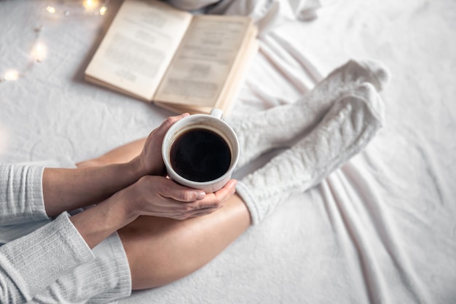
For the white ceramic mug located at x=210, y=126, is its width over 5in?
a. No
b. Yes
a.
how long the book page located at x=204, y=60 is?
a. 7in
b. 12in
a.
Depth-wise, the white ceramic mug located at x=210, y=126 or the book page located at x=204, y=60: which comes first?
a. the book page
b. the white ceramic mug
b.
